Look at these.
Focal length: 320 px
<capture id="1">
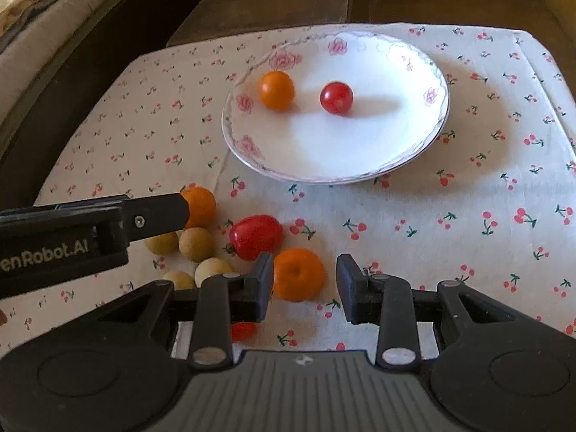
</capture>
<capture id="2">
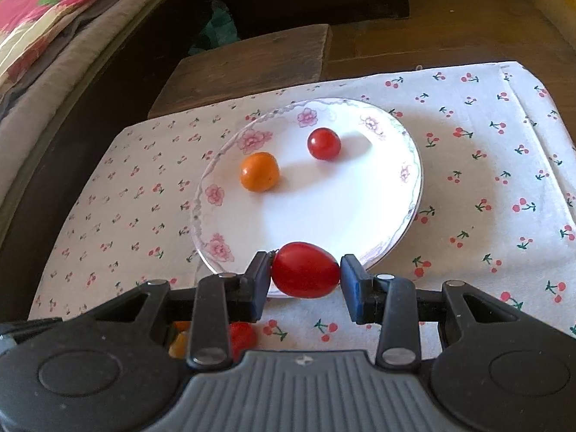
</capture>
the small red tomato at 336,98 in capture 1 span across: 28 mm.
